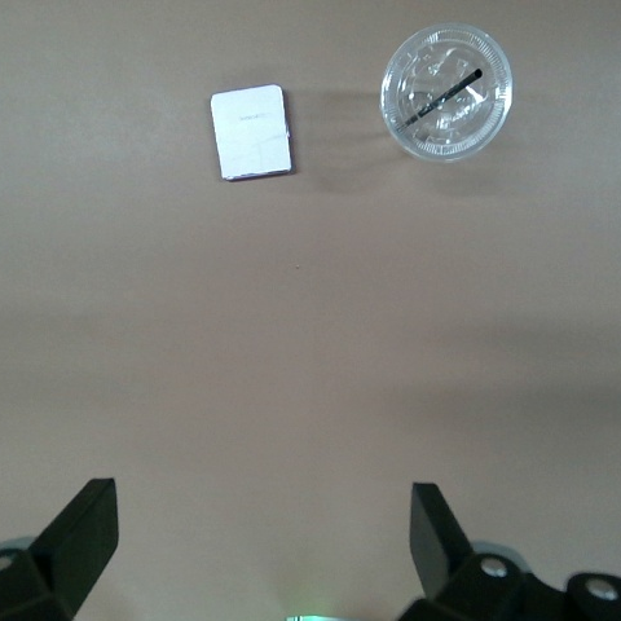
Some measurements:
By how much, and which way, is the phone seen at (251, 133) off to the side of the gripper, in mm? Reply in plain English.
The lateral shift required before the jaws line up with the phone seen at (251, 133) is 38mm to the left.

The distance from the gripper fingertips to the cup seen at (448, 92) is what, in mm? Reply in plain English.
The distance from the fingertips to the cup seen at (448, 92) is 329mm.

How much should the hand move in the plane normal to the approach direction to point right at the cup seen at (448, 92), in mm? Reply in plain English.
Aligning the claw with the cup seen at (448, 92) in the tool frame takes 122mm to the right and 199mm up.

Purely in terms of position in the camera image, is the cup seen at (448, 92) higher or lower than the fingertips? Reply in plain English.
In the camera image, the cup seen at (448, 92) appears higher than the fingertips.

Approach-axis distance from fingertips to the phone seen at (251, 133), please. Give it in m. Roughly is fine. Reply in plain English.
The axial distance from the jaws to the phone seen at (251, 133) is 0.38m.

